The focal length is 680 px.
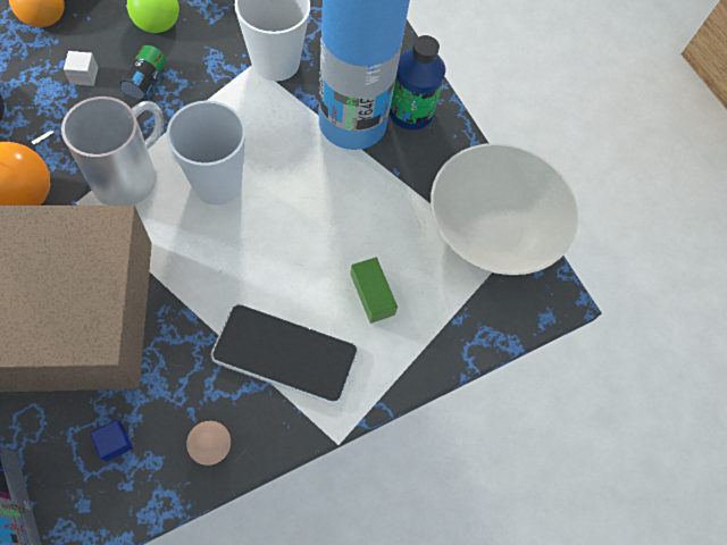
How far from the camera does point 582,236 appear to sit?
5.638 feet

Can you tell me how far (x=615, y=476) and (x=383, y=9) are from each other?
1.203 m

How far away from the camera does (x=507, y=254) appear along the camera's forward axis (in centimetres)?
81.4

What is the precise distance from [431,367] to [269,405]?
0.592 ft

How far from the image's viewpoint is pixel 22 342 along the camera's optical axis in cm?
64.0

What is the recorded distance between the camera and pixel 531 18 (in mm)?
2001

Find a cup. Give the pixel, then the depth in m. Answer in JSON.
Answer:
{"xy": [209, 143], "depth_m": 0.801}

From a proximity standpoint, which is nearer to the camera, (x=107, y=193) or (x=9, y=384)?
(x=9, y=384)

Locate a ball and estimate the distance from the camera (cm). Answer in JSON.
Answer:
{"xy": [208, 443], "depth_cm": 66.3}

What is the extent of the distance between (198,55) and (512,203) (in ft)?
1.491

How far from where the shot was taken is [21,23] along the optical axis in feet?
2.956

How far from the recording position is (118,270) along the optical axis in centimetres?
67.6

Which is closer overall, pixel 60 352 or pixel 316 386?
pixel 60 352

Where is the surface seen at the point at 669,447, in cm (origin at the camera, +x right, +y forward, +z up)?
(67.9, 151.8, -38.9)

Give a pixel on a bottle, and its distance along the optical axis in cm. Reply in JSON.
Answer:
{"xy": [417, 84], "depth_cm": 80.3}

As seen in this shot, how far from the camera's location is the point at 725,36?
1.829 metres

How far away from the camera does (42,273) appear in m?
0.669

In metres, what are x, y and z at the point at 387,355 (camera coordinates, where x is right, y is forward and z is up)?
(0.027, 0.757, -0.092)

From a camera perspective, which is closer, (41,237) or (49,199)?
(41,237)

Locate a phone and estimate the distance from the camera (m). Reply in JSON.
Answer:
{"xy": [285, 353], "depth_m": 0.740}

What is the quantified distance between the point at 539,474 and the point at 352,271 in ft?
2.985
